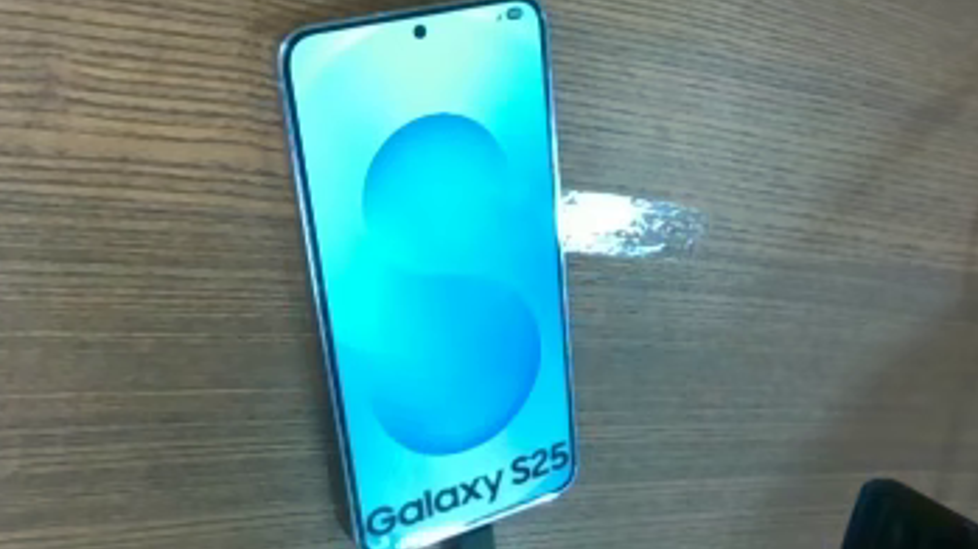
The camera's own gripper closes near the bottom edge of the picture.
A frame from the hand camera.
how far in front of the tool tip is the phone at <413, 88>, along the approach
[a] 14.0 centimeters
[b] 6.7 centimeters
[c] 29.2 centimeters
a
